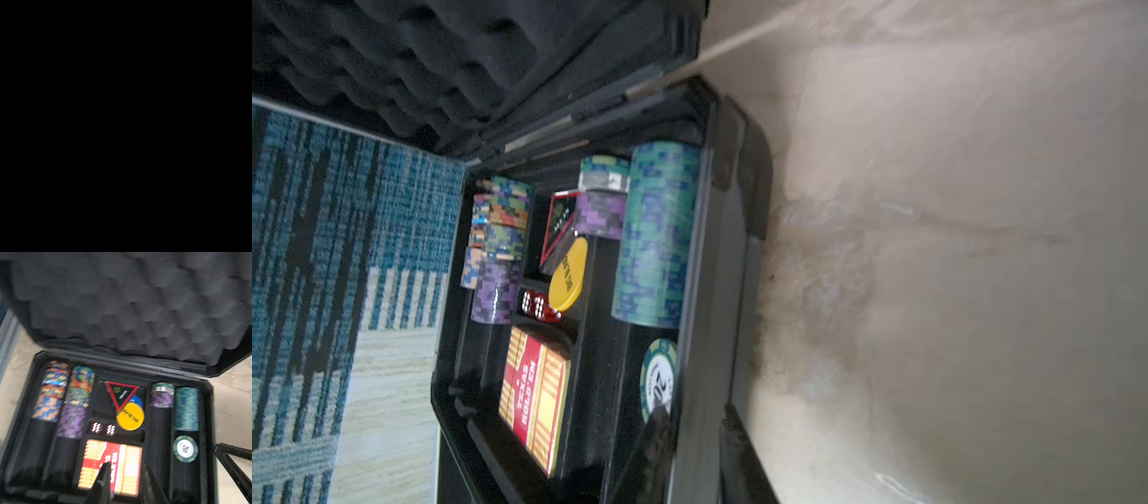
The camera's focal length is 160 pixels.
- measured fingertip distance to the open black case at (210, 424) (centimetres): 22.4
